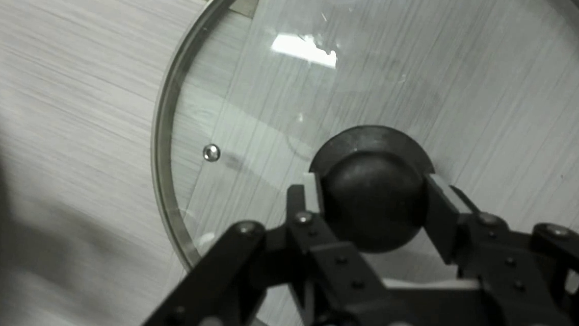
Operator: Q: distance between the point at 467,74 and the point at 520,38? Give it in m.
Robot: 0.030 metres
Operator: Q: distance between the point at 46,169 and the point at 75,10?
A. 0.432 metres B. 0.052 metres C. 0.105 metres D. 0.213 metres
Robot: C
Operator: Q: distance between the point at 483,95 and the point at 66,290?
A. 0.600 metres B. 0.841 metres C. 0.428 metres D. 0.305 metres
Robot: D
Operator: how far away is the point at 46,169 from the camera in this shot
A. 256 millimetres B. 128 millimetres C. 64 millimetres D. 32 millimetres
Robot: A
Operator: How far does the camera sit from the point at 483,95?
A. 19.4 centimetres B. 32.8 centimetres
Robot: A
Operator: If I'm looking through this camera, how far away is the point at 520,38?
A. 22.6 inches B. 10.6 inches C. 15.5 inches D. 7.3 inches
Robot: D
